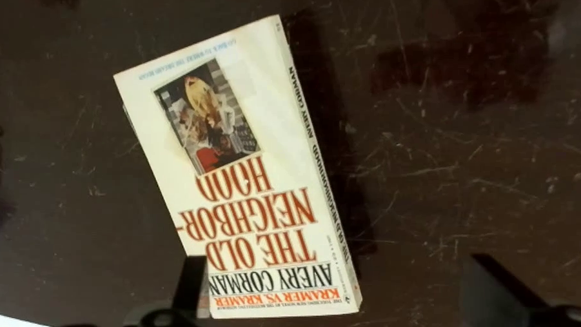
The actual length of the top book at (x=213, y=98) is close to 17.6 cm.
